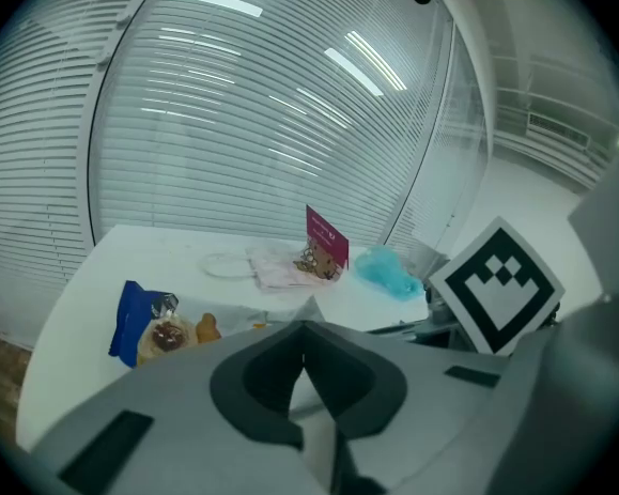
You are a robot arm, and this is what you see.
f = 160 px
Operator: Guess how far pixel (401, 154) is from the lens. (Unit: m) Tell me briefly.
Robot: Looking through the camera, pixel (401, 154) is about 0.573 meters away.
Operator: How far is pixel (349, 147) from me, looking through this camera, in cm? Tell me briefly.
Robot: The camera sees pixel (349, 147) at a depth of 44.5 centimeters.
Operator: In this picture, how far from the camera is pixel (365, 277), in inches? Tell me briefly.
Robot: The range from the camera to pixel (365, 277) is 16.2 inches.
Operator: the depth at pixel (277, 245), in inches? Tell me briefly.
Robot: From the viewpoint of this photo, pixel (277, 245) is 15.9 inches away.
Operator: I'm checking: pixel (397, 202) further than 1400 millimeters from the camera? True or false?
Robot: false
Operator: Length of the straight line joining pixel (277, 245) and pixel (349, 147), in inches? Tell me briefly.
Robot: Straight-line distance, pixel (277, 245) to pixel (349, 147): 14.7 inches.
